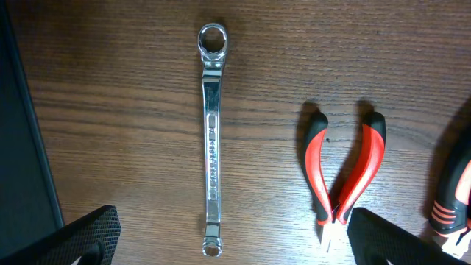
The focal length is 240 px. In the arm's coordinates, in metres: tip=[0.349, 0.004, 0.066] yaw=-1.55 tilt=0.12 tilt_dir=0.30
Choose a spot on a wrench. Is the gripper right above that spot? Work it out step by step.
Wrench: pixel (213, 59)
Where the gripper would land: (237, 148)
Offset right in the picture ~ -0.015 m
Offset up in the picture ~ 0.059 m
Picture right, in the arm's axes = (cos(yaw), sin(yaw)) = (cos(-1.55), sin(-1.55)) = (0.021, -1.000)
Picture up, in the arm's axes = (-sin(yaw), cos(yaw)) = (1.000, 0.021)
Move = offset right * picture right + offset up * picture up = -0.015 * (0.021, -1.000) + 0.059 * (1.000, 0.021) = (0.059, 0.016) m
Goal = tip + move = (0.349, 0.004) + (0.059, 0.016) = (0.408, 0.020) m
Distance to move = sqrt(0.059**2 + 0.016**2) = 0.061 m
Lined up (within 0.02 m)? 0.061 >= 0.02, so no
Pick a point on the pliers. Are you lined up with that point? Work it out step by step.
Pliers: pixel (370, 159)
Where the gripper would land: (237, 148)
Offset right in the picture ~ 0.085 m
Offset up in the picture ~ -0.001 m
Picture right, in the arm's axes = (cos(yaw), sin(yaw)) = (cos(-1.55), sin(-1.55)) = (0.021, -1.000)
Picture up, in the arm's axes = (-sin(yaw), cos(yaw)) = (1.000, 0.021)
Move = offset right * picture right + offset up * picture up = 0.085 * (0.021, -1.000) + (-0.001) * (1.000, 0.021) = (0.001, -0.085) m
Goal = tip + move = (0.349, 0.004) + (0.001, -0.085) = (0.350, -0.081) m
Distance to move = sqrt(0.001**2 + (-0.085)**2) = 0.085 m
Lined up (within 0.02 m)? 0.085 >= 0.02, so no
